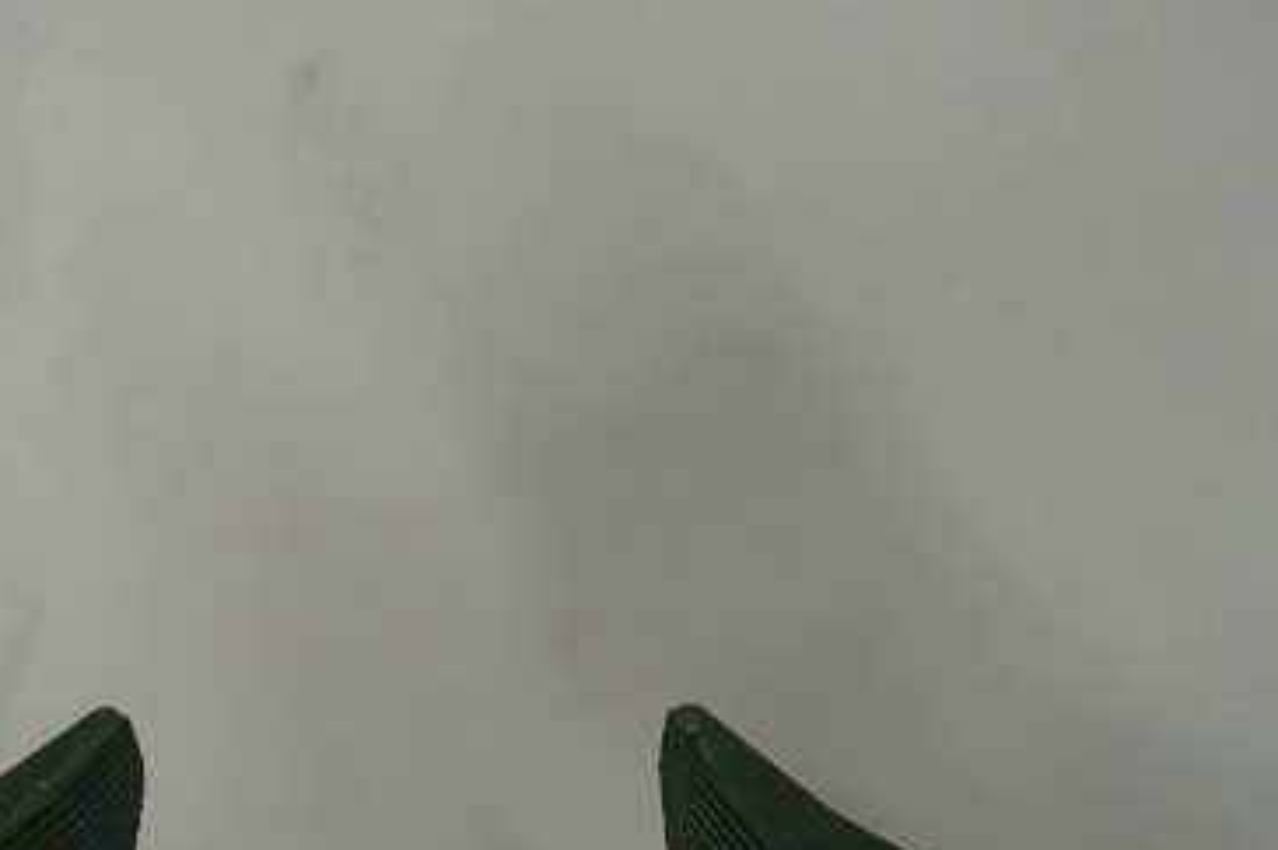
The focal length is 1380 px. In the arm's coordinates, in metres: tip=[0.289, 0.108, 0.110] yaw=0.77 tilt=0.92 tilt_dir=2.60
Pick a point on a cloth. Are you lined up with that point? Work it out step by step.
Cloth: pixel (393, 257)
Spot straight below the gripper: (592, 670)
Error right in the picture: about -0.035 m
Error up in the picture: about 0.076 m
Picture right, in the arm's axes = (cos(yaw), sin(yaw)) = (cos(0.77), sin(0.77)) = (0.718, 0.696)
Picture up, in the arm's axes = (-sin(yaw), cos(yaw)) = (-0.696, 0.718)
Move = error right * picture right + error up * picture up = -0.035 * (0.718, 0.696) + 0.076 * (-0.696, 0.718) = (-0.078, 0.030) m
New position = tip + move = (0.289, 0.108) + (-0.078, 0.030) = (0.211, 0.138) m
Length of the move = sqrt((-0.078)^2 + 0.030^2) = 0.084 m
Lined up (within 0.02 m)? 0.084 >= 0.02, so no
